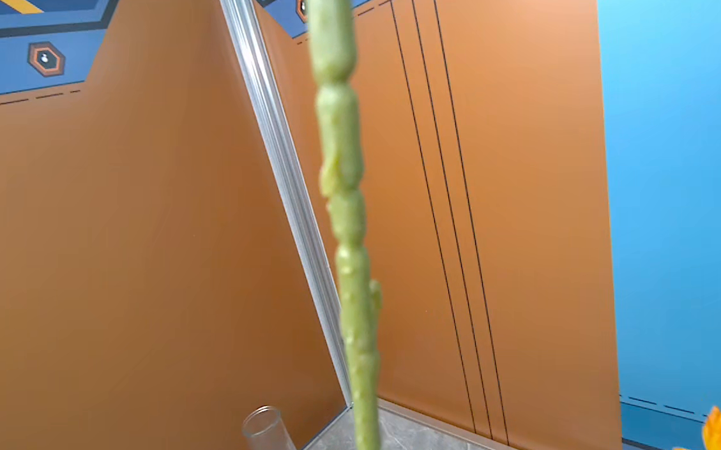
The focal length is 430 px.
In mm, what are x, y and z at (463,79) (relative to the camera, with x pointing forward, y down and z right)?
(627, -190, 148)

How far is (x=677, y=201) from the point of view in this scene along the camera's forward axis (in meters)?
0.489

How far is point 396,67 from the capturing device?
696mm

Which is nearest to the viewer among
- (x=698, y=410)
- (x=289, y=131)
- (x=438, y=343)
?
(x=698, y=410)

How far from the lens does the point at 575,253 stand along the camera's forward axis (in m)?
0.591

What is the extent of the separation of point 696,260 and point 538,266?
0.195 meters

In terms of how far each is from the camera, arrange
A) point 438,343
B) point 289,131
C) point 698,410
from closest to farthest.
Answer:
point 698,410
point 438,343
point 289,131

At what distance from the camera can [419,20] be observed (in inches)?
25.35

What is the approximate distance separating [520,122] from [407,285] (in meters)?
0.371

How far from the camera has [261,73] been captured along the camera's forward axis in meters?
0.891

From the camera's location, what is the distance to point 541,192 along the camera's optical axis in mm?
597

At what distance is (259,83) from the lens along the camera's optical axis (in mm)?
895

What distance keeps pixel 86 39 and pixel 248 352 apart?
0.573 metres

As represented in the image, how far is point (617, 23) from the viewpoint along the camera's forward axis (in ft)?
1.575

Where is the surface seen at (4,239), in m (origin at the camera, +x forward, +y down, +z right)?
(0.629, 0.023, -0.499)

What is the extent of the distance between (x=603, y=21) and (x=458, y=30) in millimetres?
185

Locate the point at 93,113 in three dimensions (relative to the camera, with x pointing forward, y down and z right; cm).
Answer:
(71.1, -15.8, -41.4)

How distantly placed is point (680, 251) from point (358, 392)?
1.918 feet

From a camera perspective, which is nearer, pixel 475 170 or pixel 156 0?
pixel 475 170

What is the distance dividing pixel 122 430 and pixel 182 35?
65.2cm

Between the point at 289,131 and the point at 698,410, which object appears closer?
the point at 698,410

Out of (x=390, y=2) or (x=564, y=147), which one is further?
(x=390, y=2)

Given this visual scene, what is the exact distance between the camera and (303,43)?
81.4 cm
